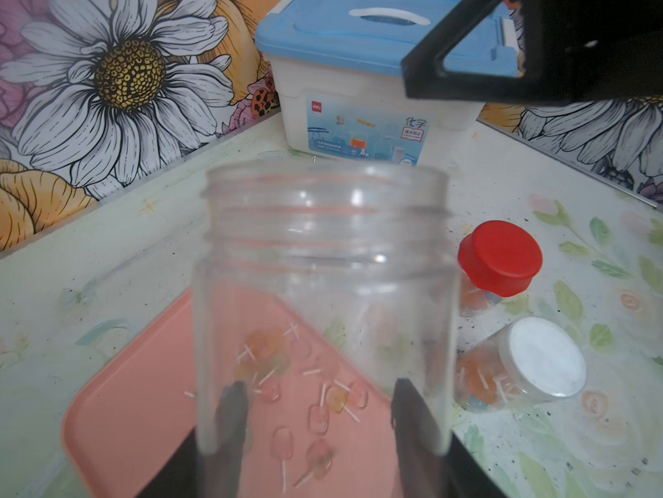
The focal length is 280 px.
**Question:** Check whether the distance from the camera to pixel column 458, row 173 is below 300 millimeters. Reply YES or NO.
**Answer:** NO.

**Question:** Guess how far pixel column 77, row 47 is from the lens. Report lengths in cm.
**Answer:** 34.5 centimeters.

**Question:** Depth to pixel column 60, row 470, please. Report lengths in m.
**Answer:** 0.262 meters.

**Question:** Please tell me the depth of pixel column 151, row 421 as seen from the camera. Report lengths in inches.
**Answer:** 11.1 inches.

